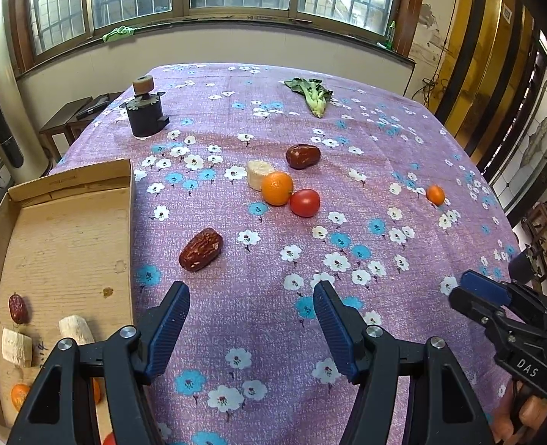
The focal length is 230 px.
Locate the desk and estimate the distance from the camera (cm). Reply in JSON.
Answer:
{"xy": [395, 134], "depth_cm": 42.6}

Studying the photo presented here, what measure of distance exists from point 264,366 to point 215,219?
15.1 centimetres

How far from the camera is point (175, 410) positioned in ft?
0.40

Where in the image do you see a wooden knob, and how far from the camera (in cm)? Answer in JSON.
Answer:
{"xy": [143, 85], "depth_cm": 26.6}

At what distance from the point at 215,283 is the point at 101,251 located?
12.3cm

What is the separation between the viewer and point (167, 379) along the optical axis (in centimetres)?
13.7

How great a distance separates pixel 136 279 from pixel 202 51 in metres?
1.29

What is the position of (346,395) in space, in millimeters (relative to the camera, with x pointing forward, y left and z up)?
(147, -64, -140)

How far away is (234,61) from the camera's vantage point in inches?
41.37

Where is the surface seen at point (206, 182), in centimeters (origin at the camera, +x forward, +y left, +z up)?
(26.7, 7.8, 4.8)

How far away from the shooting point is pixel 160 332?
73mm

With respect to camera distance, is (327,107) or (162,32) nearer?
(327,107)

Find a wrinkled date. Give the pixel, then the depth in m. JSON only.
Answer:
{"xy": [201, 250], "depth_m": 0.191}

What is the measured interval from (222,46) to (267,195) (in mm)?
1197

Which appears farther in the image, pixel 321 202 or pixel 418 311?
pixel 321 202

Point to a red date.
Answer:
[18,308]

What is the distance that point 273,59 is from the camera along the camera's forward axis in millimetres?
1061

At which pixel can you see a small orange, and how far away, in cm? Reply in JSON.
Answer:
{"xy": [435, 194], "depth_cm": 29.7}

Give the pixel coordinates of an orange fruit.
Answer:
(19, 395)

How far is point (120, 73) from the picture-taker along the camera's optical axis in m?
0.97

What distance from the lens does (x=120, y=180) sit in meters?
0.23

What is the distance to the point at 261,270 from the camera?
0.21 metres

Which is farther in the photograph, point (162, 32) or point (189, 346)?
point (162, 32)
